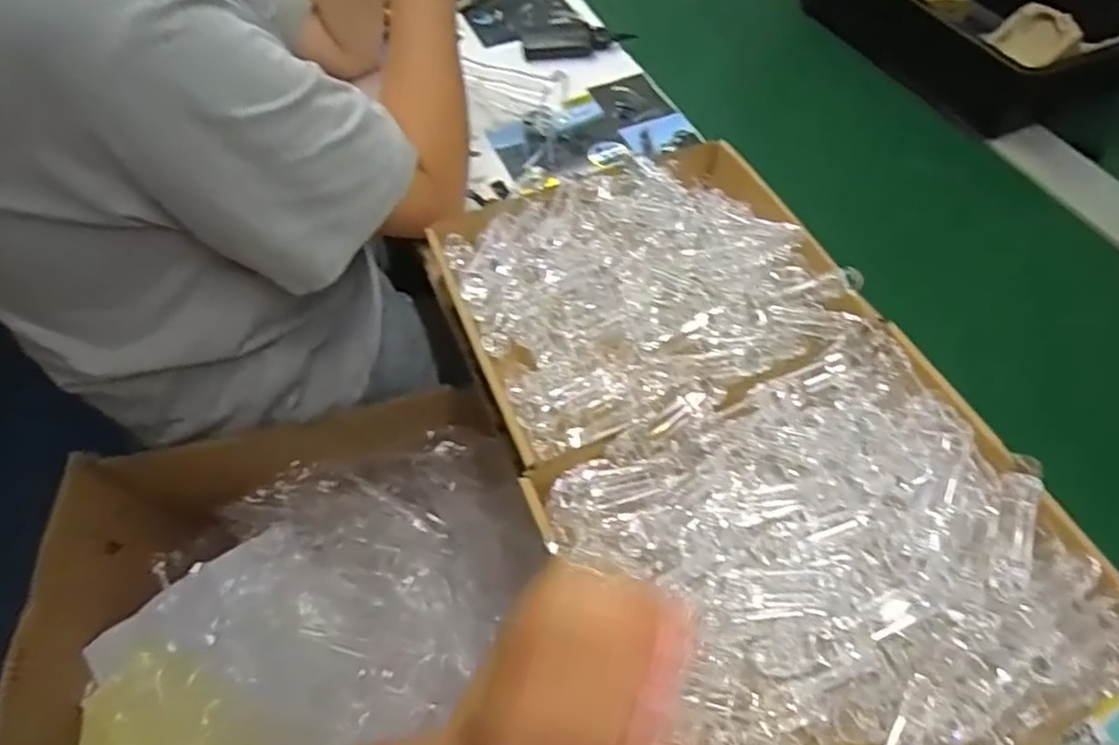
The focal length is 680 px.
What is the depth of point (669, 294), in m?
0.556
